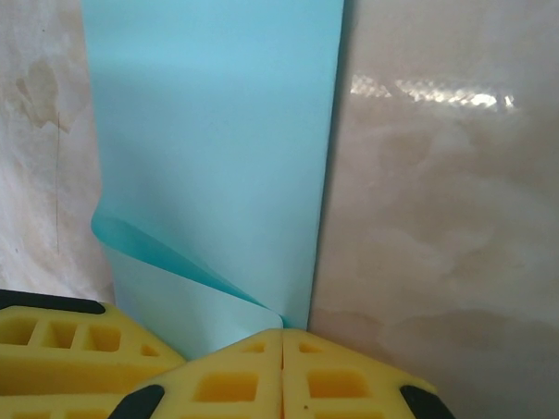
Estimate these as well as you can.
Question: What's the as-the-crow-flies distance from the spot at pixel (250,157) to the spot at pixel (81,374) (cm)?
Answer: 7.7 cm

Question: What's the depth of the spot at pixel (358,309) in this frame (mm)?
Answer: 80 mm

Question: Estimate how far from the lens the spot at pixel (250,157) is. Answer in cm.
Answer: 8.8 cm

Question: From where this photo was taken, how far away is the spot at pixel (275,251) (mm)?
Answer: 91 mm

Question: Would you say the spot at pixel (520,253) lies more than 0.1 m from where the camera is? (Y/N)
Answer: N

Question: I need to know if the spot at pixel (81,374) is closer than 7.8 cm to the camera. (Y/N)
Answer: N

